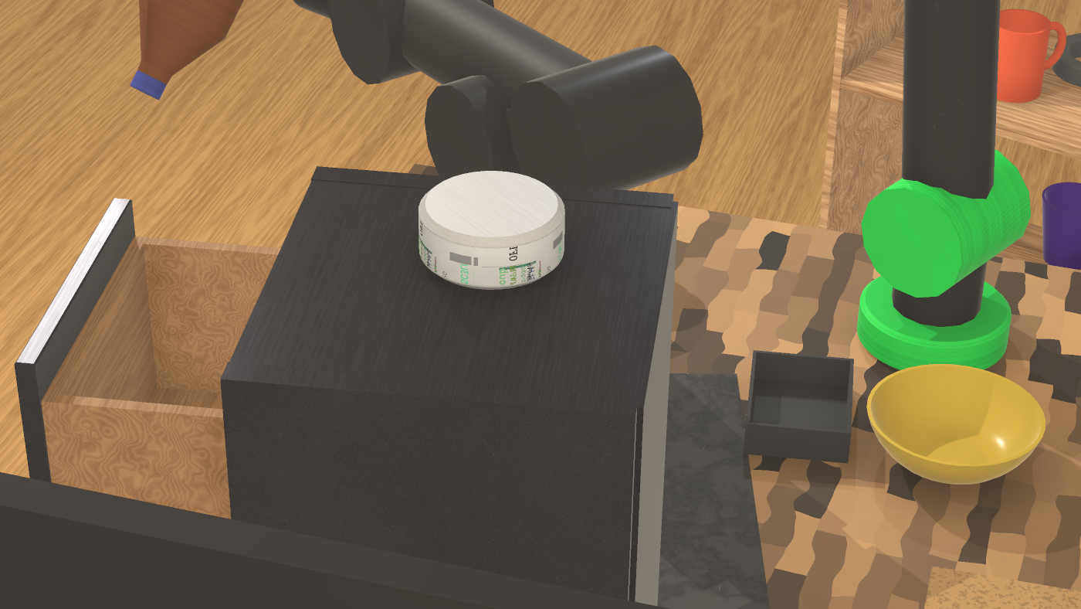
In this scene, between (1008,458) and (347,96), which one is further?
(347,96)

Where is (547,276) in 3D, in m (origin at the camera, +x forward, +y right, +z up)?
(1.297, 0.004, 0.016)

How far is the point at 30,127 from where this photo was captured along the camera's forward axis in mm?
3693

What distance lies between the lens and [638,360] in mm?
1225

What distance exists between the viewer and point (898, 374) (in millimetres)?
1734

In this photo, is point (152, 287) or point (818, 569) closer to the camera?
point (152, 287)

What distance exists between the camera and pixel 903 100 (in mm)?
1745

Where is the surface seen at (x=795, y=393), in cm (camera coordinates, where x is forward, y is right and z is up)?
(177.8, 20.2, -7.1)

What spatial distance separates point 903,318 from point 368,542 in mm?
696

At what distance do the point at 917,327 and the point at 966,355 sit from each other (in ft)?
0.147

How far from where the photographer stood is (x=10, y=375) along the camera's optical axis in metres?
3.086

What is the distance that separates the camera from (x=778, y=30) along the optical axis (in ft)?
13.257

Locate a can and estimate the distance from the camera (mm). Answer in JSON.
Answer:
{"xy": [491, 229], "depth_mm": 1272}

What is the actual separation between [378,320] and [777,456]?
541mm

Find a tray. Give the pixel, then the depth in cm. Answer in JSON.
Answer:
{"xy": [799, 406], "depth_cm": 176.3}

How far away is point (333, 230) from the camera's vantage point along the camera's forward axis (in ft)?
4.390

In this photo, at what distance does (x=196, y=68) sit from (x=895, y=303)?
2.278 meters

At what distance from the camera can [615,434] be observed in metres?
1.188

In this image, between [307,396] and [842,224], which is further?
[842,224]
